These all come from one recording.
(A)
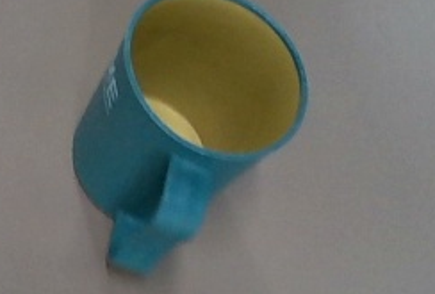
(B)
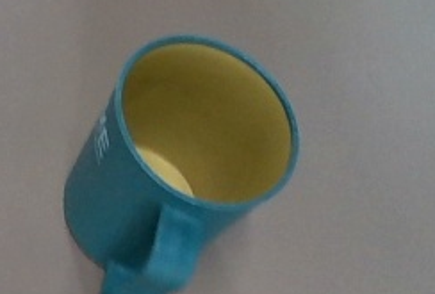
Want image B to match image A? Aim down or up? Down
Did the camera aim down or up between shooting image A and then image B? Up
